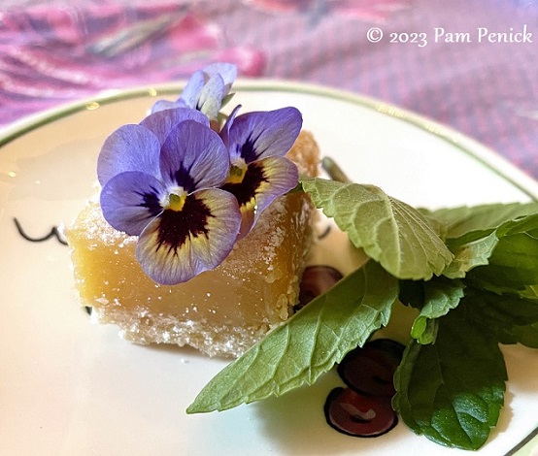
Prompt: To pick up the yellow dessert square, how wide is it across? (in cm) Number only.
Response: 4.1

Prompt: is the viola flower seen at (171, 194) thinner than 4 cm across
Response: Yes

